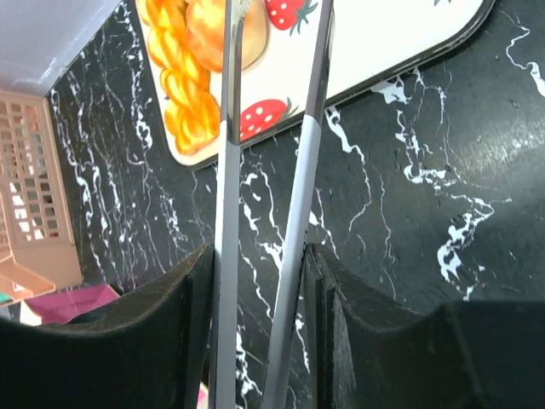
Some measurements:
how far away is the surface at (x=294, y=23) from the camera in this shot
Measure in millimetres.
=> 340 millimetres
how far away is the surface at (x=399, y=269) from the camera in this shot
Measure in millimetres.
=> 299 millimetres
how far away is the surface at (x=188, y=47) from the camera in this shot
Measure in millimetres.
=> 394 millimetres
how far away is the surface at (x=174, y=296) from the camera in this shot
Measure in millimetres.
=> 91 millimetres
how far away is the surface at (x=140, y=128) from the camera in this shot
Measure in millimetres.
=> 486 millimetres
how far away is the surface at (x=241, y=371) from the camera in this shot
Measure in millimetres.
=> 407 millimetres
